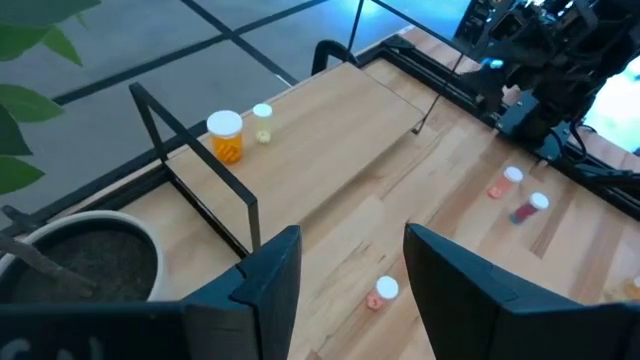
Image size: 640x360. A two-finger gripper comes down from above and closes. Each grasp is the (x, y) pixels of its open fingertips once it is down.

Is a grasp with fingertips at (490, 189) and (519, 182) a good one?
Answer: Yes

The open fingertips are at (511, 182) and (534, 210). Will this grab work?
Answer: No

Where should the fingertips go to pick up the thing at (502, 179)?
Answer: [[495, 175], [513, 194]]

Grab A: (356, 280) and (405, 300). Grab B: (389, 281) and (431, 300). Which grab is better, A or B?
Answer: A

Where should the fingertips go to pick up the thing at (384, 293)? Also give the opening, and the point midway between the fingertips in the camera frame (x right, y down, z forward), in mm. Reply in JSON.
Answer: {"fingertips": [[366, 281], [393, 309]], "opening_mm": 46, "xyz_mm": [71, 141, 405]}

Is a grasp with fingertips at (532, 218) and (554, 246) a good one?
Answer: No

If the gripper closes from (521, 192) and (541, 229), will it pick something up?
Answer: Yes

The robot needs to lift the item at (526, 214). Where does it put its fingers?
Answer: [[516, 199], [539, 221]]

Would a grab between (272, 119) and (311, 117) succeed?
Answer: No

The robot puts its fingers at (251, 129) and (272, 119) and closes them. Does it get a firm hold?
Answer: Yes

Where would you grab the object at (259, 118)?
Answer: [[247, 123], [278, 123]]

